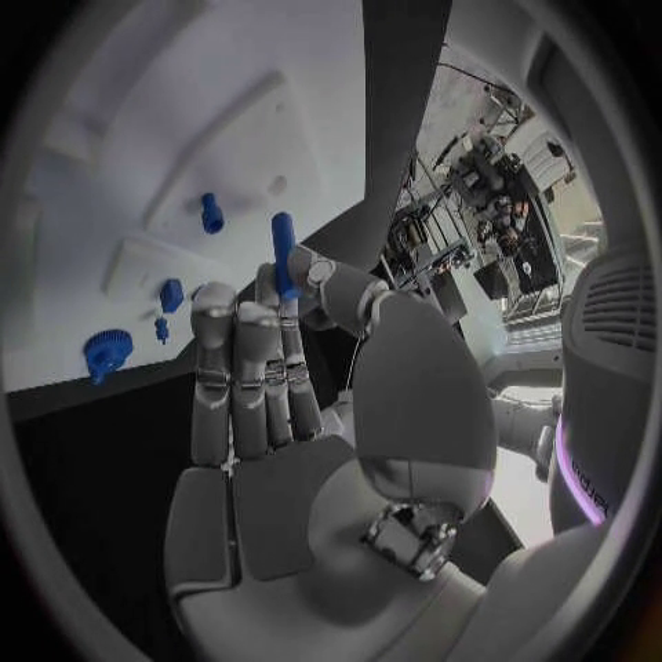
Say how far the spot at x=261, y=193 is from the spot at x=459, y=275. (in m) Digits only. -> 3.50
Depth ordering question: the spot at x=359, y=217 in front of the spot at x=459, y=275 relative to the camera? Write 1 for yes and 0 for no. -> 1
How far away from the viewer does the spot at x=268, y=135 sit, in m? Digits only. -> 0.08
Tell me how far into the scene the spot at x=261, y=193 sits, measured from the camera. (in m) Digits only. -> 0.12
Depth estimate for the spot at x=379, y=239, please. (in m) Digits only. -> 0.38
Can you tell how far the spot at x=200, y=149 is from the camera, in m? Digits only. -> 0.07
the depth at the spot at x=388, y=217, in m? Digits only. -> 0.30
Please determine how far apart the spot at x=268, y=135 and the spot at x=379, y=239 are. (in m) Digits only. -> 0.34
